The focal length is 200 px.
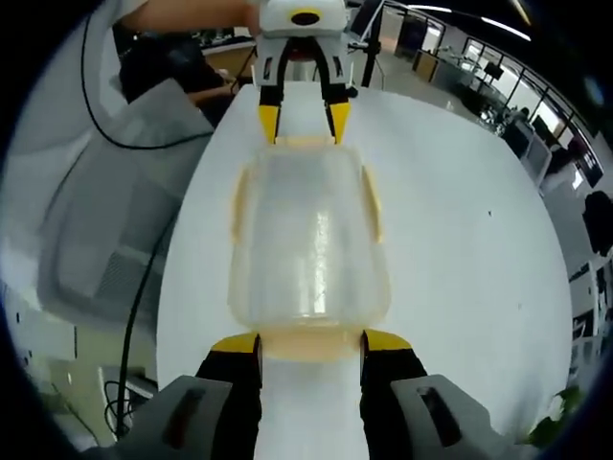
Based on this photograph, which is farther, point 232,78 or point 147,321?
point 232,78

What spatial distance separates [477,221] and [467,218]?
0.031m

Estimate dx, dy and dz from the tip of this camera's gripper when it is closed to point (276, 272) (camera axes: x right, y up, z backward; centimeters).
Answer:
(-4.3, 2.1, -6.0)

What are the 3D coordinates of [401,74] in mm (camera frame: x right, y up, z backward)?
(1880, 3297, -2816)

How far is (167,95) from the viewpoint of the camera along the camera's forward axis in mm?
237

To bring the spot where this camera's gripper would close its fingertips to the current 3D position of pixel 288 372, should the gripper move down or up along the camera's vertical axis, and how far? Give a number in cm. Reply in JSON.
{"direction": "down", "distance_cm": 9.2}

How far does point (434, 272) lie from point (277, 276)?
8.41 inches

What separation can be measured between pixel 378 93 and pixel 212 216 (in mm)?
616

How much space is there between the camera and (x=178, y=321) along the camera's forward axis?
0.642ft

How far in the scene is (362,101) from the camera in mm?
459

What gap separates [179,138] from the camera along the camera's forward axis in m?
0.293

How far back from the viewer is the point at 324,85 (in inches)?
6.75

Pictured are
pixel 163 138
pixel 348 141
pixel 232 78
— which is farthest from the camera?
pixel 232 78

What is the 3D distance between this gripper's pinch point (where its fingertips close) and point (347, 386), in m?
0.125

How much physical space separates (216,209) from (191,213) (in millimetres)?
44

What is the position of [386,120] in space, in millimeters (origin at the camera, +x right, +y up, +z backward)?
(191, 287, -417)

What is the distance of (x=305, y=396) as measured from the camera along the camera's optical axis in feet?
0.557

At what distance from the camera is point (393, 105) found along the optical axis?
0.470 meters

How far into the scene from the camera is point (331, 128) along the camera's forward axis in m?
0.194

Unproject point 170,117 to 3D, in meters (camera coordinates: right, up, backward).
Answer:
(-0.259, 0.220, -0.261)

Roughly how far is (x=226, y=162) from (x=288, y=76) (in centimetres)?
196.3

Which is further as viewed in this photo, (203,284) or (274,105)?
(203,284)

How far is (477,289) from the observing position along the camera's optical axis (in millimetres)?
232

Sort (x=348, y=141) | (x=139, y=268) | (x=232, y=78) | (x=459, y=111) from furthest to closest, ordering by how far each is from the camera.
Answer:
(x=459, y=111), (x=232, y=78), (x=348, y=141), (x=139, y=268)

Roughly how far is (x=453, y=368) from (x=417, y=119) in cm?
59.1

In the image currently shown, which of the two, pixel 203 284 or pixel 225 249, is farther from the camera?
pixel 225 249

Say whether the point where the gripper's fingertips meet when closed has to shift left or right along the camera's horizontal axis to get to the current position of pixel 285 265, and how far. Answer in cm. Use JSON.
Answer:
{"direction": "left", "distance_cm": 3.4}
